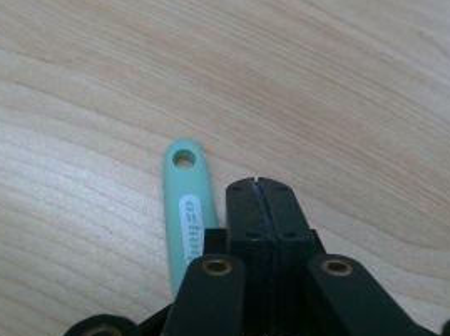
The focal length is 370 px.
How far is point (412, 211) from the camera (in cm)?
13.5
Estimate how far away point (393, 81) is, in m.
0.156
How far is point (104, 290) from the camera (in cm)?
11.7
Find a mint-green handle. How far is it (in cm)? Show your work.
Pixel: (189, 214)
Endpoints: (164, 217), (214, 213)
Span in the image = √((214 − 164)² + (217 − 213)²) = 50 px
Real span ≈ 1.7 cm
Depth = focal length × real span ÷ span in the image = 370 × 1.7 ÷ 50 = 12.6 cm
